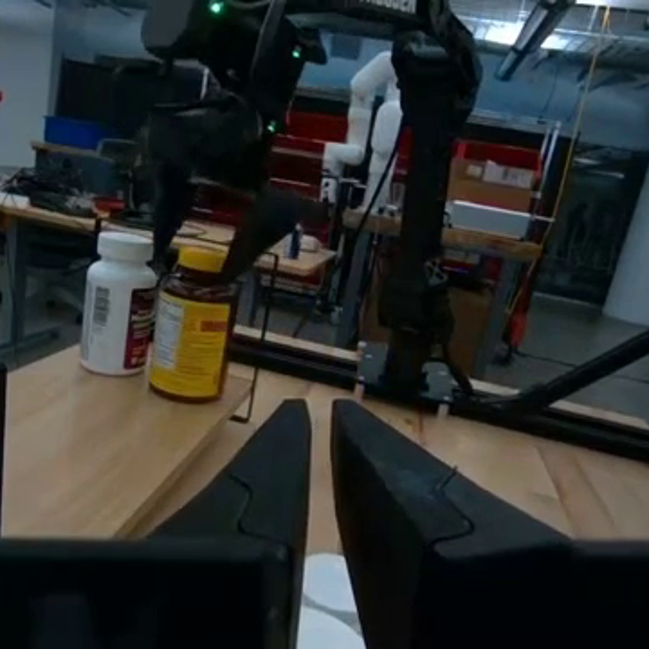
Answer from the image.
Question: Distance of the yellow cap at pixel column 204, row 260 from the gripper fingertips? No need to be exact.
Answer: 41 cm

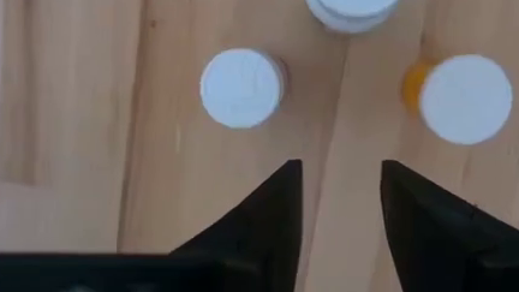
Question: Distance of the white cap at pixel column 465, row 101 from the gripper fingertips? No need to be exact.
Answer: 12 cm

